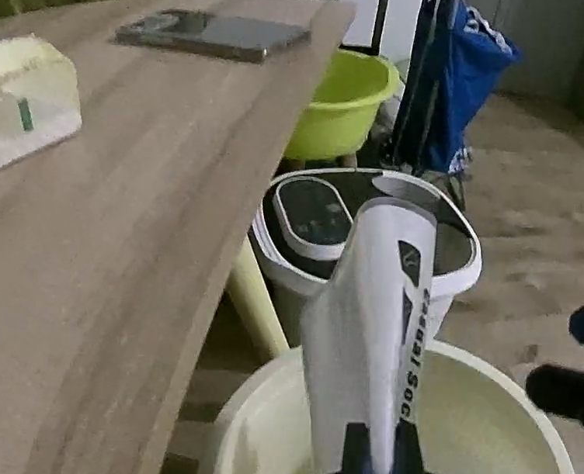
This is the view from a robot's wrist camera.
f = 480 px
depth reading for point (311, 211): 79.7 centimeters
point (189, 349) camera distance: 15.5 centimeters
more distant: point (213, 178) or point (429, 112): Point (429, 112)
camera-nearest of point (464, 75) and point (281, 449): Point (281, 449)
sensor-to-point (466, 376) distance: 30.5 centimeters
